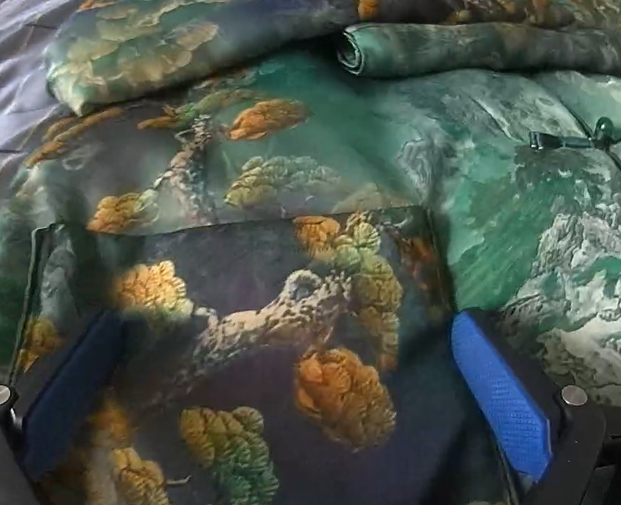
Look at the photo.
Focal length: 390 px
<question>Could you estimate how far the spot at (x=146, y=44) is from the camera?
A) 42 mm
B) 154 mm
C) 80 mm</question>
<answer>B) 154 mm</answer>
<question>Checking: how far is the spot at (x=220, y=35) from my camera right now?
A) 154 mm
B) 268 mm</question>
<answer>A) 154 mm</answer>
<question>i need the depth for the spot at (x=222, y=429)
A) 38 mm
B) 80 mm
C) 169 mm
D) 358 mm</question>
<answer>B) 80 mm</answer>
